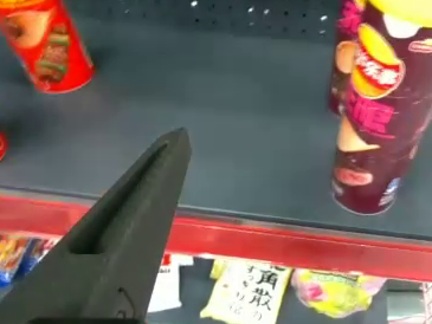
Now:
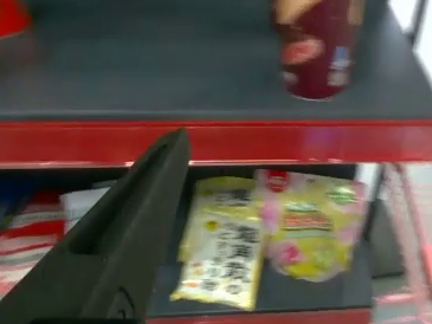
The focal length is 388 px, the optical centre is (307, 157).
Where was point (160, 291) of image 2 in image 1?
[190, 306]
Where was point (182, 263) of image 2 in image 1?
[214, 281]
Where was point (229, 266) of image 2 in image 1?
[256, 292]
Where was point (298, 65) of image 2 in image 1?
[350, 186]
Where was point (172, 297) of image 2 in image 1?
[201, 314]
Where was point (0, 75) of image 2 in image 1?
[67, 140]
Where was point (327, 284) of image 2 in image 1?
[346, 322]
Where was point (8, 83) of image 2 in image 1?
[74, 152]
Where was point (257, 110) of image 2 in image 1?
[303, 219]
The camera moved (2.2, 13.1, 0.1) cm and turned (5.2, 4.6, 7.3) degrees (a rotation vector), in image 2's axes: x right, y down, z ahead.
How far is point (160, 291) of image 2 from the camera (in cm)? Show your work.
Match in image 1: (190, 306)
Lens distortion: small
With the camera's turn undone = (190, 306) rotated by (-5.2, -4.6, -7.3) degrees = (173, 370)
Disparity in y = 370 - 291 = 79 px
Pixels from centre = 370 - 157 = 213 px
Depth = (focal length × move down - pixels from centre × move ahead) / disparity = (388 × 13.1 - 213 × 0.1) / 79 = (5082.8 - 21.3) / 79 = 5061.5 / 79 = 64.1 cm
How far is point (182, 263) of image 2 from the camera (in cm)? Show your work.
Match in image 1: (214, 281)
Lens distortion: small
With the camera's turn undone = (214, 281) rotated by (-5.2, -4.6, -7.3) degrees = (196, 338)
Disparity in y = 338 - 263 = 75 px
Pixels from centre = 338 - 157 = 181 px
Depth = (focal length × move down - pixels from centre × move ahead) / disparity = (388 × 13.1 - 181 × 0.1) / 75 = (5082.8 - 18.1) / 75 = 5064.7 / 75 = 67.5 cm
